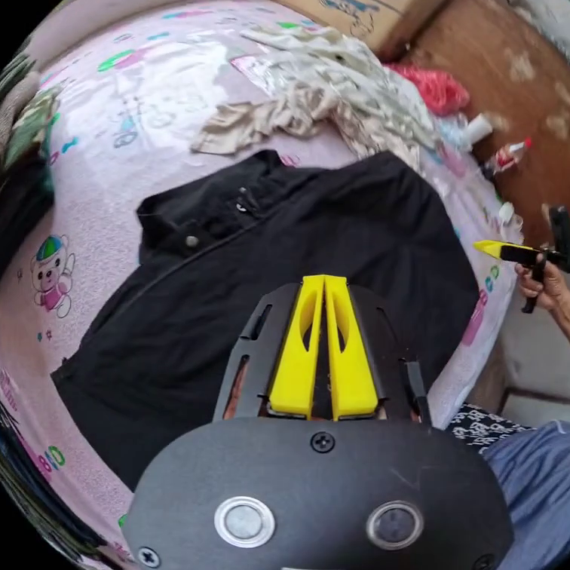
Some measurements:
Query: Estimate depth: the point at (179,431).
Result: 19.2cm
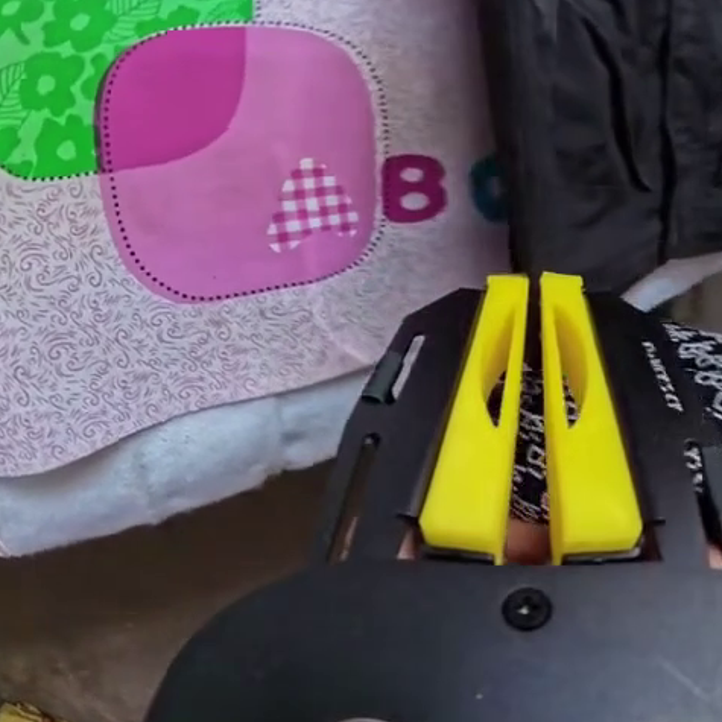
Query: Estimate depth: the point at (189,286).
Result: 19.6cm
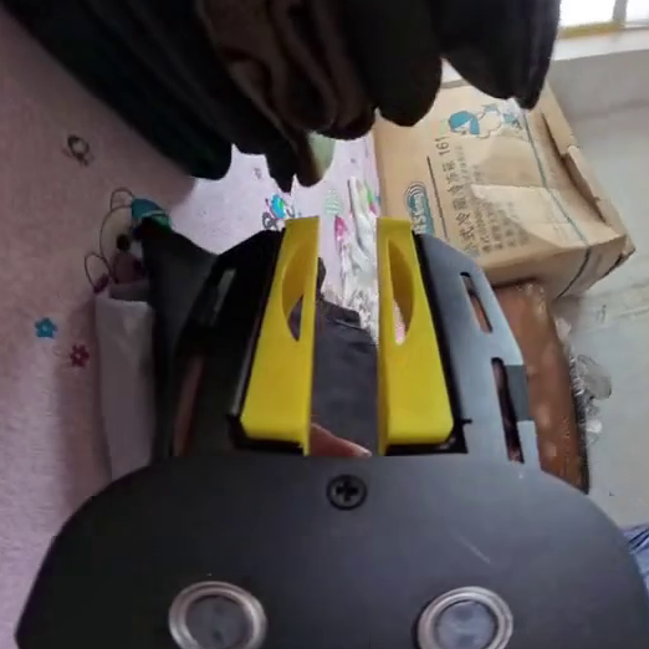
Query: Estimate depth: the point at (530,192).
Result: 124.0cm
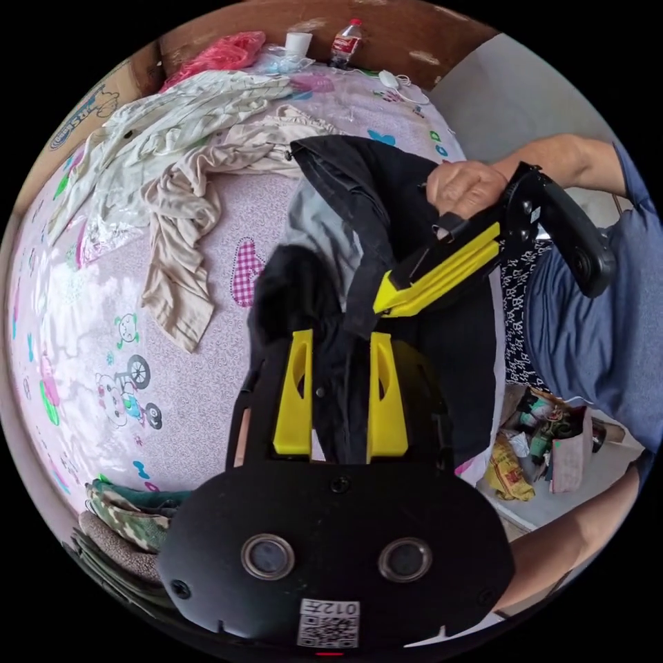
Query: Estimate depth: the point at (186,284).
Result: 21.6cm
